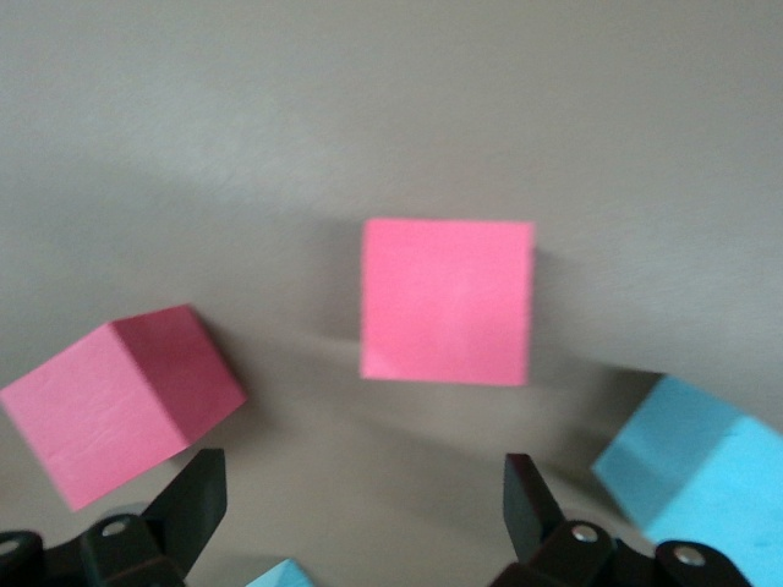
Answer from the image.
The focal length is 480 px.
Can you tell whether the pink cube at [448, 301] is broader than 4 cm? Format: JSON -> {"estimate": true}
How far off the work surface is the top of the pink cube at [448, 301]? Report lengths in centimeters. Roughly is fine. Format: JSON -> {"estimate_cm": 7}
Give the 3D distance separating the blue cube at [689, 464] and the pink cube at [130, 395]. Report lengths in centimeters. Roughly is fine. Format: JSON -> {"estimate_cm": 22}
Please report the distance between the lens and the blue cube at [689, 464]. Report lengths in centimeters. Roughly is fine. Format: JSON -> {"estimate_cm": 18}
